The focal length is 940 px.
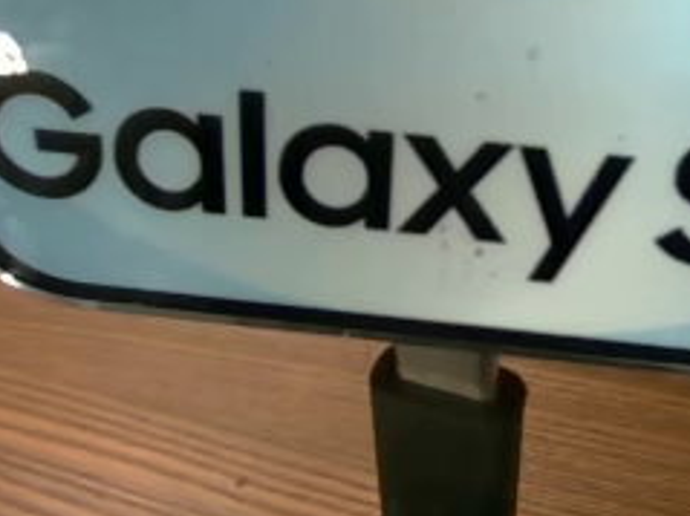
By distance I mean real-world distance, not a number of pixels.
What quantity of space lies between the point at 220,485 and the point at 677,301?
29.6cm

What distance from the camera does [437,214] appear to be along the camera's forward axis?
61mm

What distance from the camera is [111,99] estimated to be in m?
0.062

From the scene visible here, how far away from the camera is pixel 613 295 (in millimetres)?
61

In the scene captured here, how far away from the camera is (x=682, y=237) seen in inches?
2.30

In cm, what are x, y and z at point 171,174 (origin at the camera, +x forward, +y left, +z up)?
(6.3, 1.1, 0.6)

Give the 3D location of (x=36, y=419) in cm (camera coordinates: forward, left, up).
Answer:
(37.3, 11.6, -6.2)

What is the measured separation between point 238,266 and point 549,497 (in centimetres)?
24.3

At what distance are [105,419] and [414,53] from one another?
1.062 ft

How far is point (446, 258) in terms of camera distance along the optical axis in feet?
0.205

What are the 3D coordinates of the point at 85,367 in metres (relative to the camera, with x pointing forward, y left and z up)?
(0.362, 0.095, -0.041)

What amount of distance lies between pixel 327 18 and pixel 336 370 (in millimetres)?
264

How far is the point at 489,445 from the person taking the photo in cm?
7.6

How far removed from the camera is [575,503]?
0.926 feet

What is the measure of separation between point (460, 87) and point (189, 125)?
1.8 centimetres

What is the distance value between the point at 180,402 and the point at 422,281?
0.957 feet

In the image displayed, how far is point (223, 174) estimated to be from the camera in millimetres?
63

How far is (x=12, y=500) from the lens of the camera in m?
0.381
